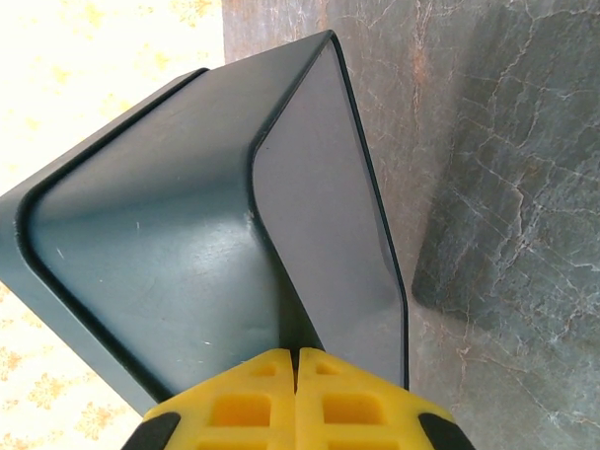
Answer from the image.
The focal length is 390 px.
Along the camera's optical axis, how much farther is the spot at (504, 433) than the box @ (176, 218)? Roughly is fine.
About 0.12 meters
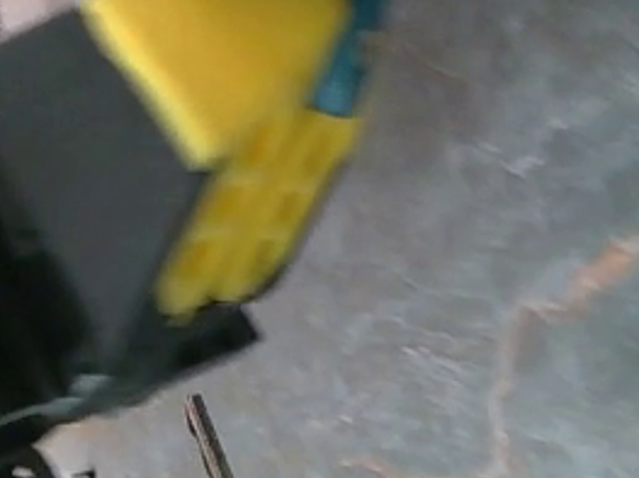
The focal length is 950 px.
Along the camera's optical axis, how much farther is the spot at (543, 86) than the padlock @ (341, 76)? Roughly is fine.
About 0.04 meters
